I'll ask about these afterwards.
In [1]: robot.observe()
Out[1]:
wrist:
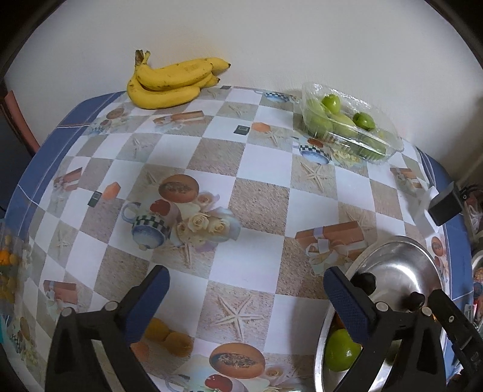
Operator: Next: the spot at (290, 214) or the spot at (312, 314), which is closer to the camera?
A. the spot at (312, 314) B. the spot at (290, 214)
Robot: A
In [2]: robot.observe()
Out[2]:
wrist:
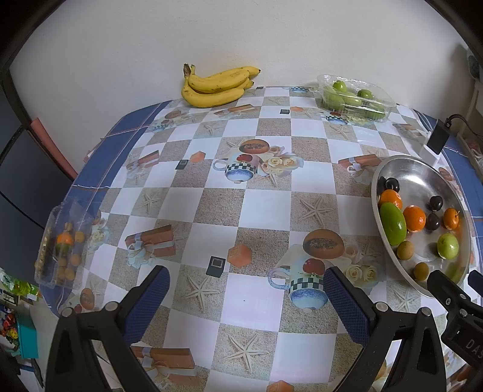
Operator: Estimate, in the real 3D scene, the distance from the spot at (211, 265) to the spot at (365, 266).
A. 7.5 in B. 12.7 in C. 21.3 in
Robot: A
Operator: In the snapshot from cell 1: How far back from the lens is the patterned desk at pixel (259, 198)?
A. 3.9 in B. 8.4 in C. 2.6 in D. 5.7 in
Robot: B
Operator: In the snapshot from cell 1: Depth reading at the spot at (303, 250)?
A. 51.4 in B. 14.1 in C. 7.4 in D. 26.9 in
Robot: C
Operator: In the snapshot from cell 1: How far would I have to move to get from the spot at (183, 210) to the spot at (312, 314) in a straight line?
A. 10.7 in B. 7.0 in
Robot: B
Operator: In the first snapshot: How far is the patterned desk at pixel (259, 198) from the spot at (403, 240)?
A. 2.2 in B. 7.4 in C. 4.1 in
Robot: B
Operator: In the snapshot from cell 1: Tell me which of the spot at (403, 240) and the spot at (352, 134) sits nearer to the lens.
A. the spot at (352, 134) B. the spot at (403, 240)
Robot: B
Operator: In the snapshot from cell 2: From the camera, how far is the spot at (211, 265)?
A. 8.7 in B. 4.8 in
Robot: A
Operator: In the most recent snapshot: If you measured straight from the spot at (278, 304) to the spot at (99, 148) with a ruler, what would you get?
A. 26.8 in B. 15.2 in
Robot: A
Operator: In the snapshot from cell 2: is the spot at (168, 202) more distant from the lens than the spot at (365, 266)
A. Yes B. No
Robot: A
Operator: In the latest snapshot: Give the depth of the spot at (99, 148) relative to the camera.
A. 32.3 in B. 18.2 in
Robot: B
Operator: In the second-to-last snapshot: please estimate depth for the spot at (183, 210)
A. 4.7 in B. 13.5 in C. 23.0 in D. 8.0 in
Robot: D
